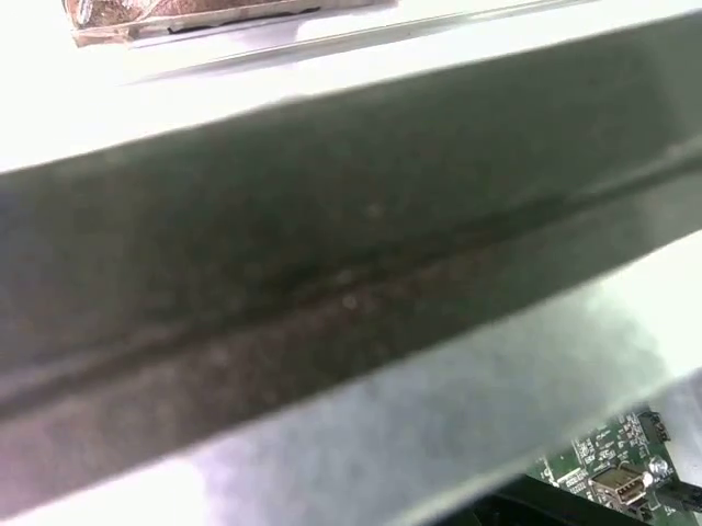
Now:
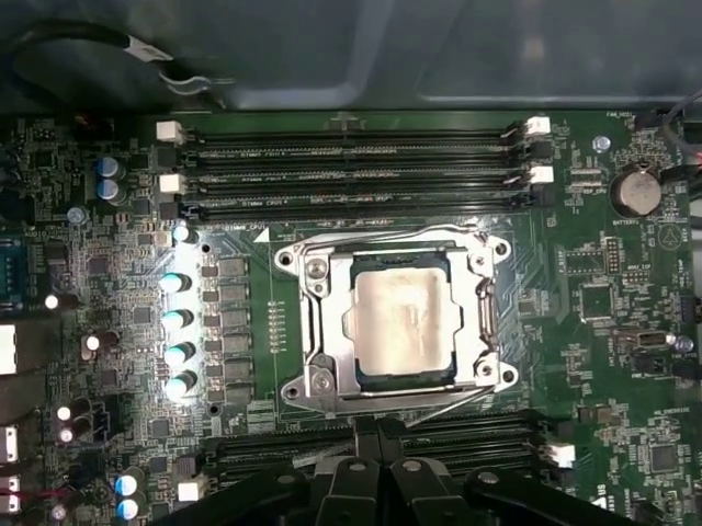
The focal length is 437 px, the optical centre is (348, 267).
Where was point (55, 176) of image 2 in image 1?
out of view
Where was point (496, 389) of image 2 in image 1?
out of view
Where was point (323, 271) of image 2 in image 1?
out of view
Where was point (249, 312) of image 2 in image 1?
out of view
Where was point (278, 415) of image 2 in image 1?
out of view
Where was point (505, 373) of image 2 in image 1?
out of view
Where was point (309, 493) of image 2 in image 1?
on the gripper
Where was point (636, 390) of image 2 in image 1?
out of view
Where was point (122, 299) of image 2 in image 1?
out of view
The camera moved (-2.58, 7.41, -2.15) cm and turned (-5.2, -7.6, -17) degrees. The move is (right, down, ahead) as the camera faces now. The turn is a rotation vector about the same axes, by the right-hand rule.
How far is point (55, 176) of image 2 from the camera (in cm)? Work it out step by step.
Match in image 1: out of view, so can't triangulate
Estimated depth ≈ 17.3 cm
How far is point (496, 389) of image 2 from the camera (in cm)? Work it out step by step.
Match in image 1: out of view, so can't triangulate
Estimated depth ≈ 18.9 cm
